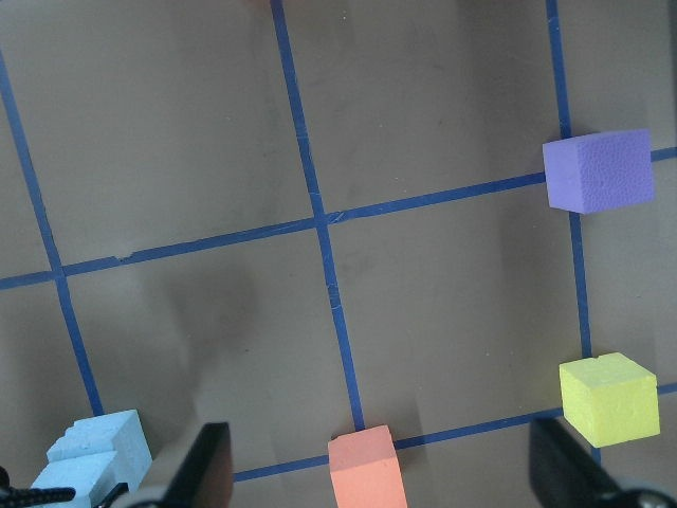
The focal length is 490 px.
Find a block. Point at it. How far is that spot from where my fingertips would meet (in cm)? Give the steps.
Where the fingertips would meet: pixel (376, 431), depth ≈ 16.0 cm
Block: pixel (609, 394), depth ≈ 43.4 cm
Ahead = object depth − fingertip depth = 43.4 − 16.0 = 27.4 cm
Right of the fingertips ≈ 22.6 cm
Down from the fingertips ≈ 6.6 cm
Total distance = √(ahead² + right² + down²) = √(27.4² + 22.6² + 6.6²) = 36.1 cm
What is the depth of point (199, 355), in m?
0.47
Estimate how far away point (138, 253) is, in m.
0.45
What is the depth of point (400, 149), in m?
0.45
